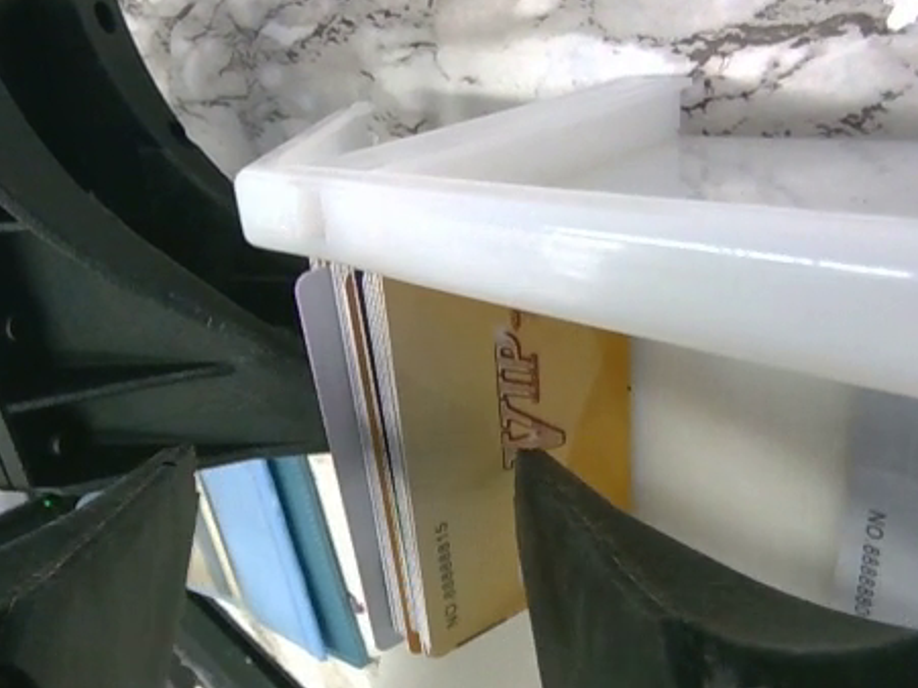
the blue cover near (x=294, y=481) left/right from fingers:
Left 29 millimetres.
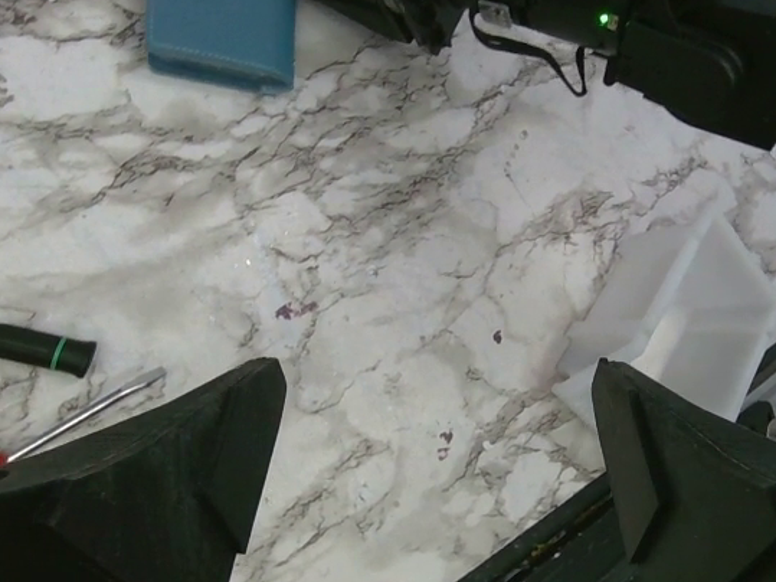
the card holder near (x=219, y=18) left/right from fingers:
Left 122 millimetres.
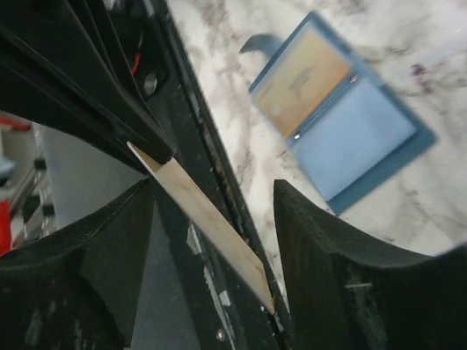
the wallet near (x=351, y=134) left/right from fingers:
Right 110 millimetres.
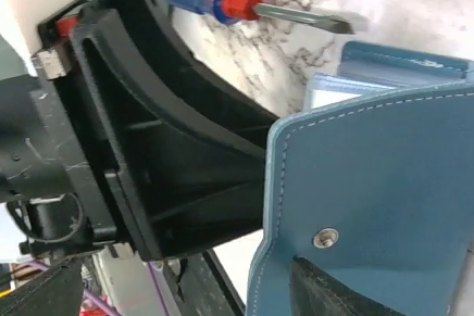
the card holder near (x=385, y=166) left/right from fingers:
Right 61 millimetres.
